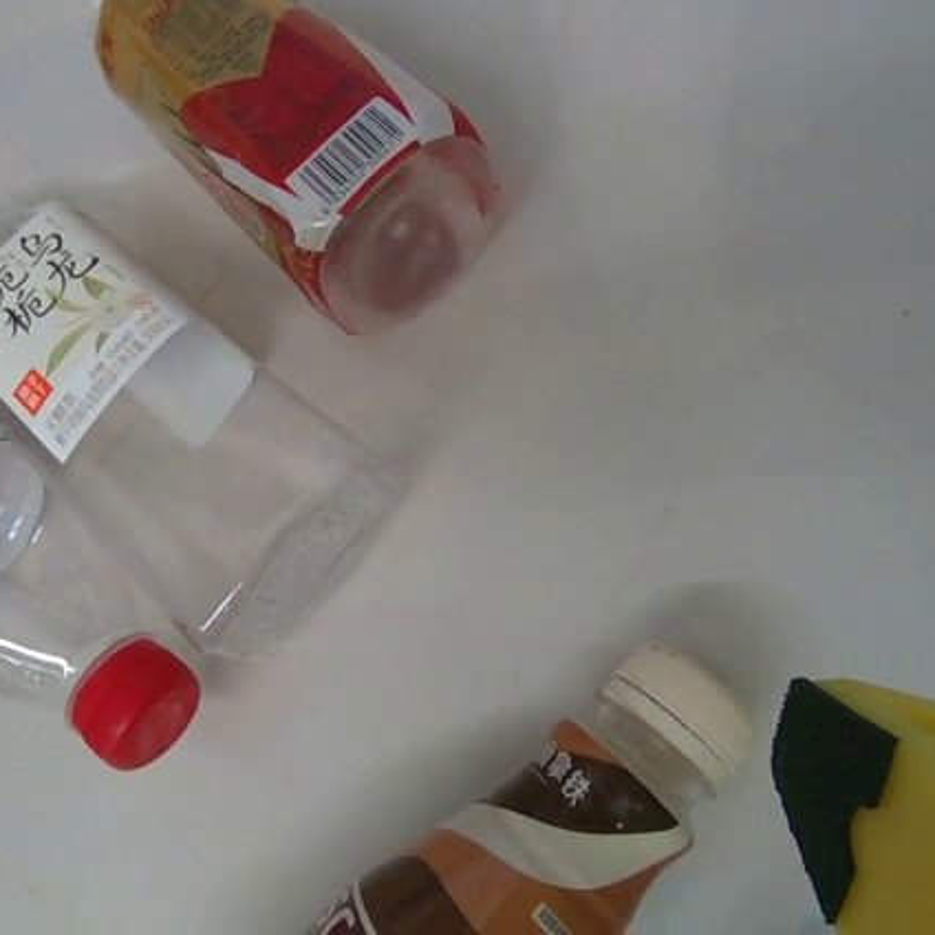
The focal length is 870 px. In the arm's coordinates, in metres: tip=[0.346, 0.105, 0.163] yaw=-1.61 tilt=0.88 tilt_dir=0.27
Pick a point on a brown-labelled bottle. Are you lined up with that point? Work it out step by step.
Brown-labelled bottle: pixel (554, 856)
Where the gripper would land, going straight down: (547, 722)
Error right in the image: about 0.005 m
Error up in the image: about -0.026 m
Image right, in the arm's axes = (cos(yaw), sin(yaw)) = (cos(-1.61), sin(-1.61)) = (-0.039, -0.999)
Image up, in the arm's axes = (-sin(yaw), cos(yaw)) = (0.999, -0.039)
Move = error right * image right + error up * image up = 0.005 * (-0.039, -0.999) + (-0.026) * (0.999, -0.039) = (-0.026, -0.004) m
New position = tip + move = (0.346, 0.105) + (-0.026, -0.004) = (0.320, 0.101) m
Distance to move = sqrt((-0.026)^2 + (-0.004)^2) = 0.026 m
Lined up (within 0.02 m)? 0.026 >= 0.02, so no
